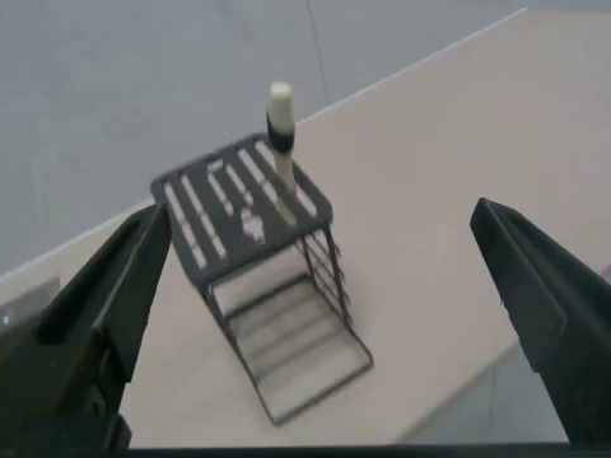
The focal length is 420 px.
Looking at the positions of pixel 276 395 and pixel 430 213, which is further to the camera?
pixel 430 213

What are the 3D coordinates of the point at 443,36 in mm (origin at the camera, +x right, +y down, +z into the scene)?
(328, -459, 990)

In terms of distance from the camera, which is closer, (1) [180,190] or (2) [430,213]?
(1) [180,190]

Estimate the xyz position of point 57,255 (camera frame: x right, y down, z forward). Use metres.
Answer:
(-0.442, 0.046, 0.722)

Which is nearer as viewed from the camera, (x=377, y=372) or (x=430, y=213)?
(x=377, y=372)

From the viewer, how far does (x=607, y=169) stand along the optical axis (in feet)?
2.021

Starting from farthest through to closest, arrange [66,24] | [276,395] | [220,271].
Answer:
[66,24] → [276,395] → [220,271]

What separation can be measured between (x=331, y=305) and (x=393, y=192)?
24.7 cm

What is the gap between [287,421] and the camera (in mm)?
398

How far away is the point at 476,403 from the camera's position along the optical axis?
40.6 centimetres

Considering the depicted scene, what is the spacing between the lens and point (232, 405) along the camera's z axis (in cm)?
42.2

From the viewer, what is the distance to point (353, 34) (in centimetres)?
85.2

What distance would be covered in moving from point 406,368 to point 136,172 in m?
0.575

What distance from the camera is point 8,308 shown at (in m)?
0.619

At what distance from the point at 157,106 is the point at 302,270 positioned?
39.7 centimetres

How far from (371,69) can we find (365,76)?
0.064 feet

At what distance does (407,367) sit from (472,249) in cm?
19.5

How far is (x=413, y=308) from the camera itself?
47.9cm

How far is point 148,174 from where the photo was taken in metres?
0.754

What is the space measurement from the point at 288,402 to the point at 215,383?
87 millimetres

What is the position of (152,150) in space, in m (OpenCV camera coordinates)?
(-0.277, -0.142, 0.740)

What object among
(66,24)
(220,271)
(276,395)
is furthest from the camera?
(66,24)

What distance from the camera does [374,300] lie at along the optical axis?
49.7 cm
